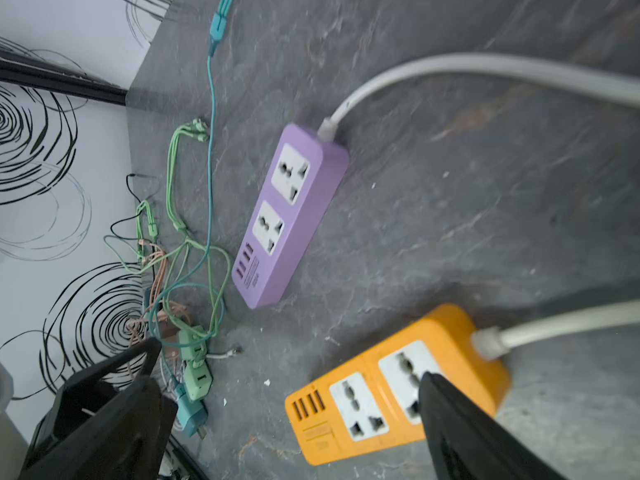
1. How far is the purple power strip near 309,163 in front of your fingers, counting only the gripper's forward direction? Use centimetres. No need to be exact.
14 cm forward.
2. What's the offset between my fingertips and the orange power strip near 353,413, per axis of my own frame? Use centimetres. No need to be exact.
Shift 4 cm right, 10 cm down and 5 cm forward.
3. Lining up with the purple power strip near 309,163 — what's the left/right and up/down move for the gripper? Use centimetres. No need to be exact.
Jog 2 cm right and 4 cm up.
